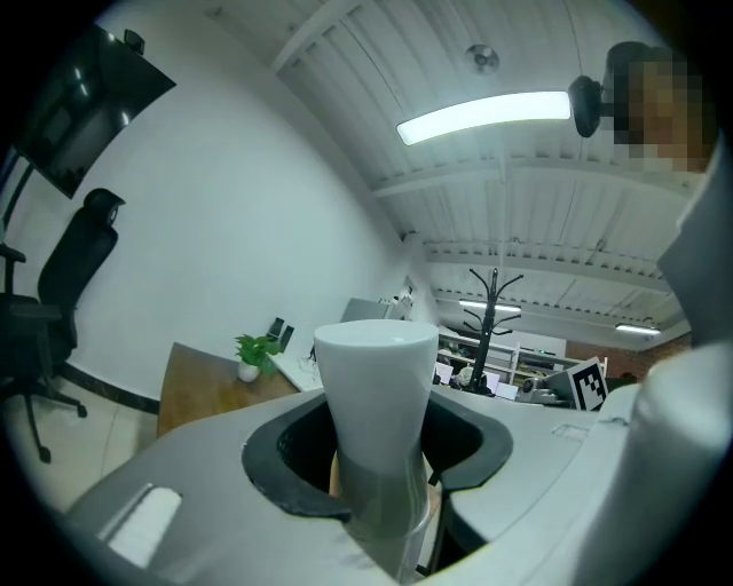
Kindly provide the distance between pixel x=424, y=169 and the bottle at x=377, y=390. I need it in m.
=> Approx. 1.96 m
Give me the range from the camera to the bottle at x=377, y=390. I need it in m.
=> Approx. 0.06 m
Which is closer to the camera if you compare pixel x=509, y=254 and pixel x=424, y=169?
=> Pixel x=424, y=169
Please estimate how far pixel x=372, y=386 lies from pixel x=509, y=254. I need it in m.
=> Approx. 2.75 m
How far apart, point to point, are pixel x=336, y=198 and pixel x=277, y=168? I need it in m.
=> Approx. 0.57 m
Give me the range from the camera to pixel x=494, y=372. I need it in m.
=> Approx. 2.74 m
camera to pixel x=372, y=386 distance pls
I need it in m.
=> Approx. 0.06 m
